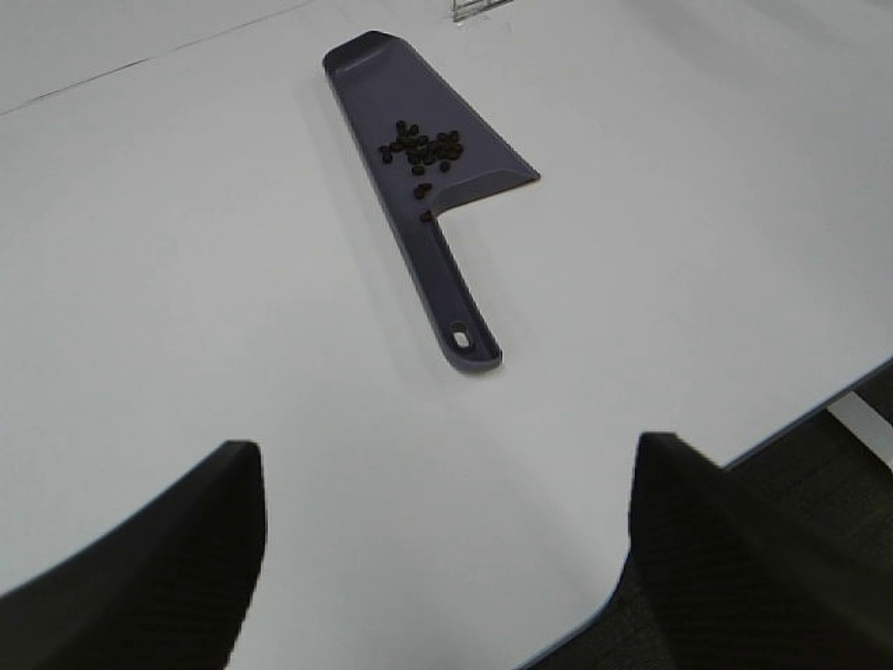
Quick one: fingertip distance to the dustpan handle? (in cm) around 30.6 centimetres
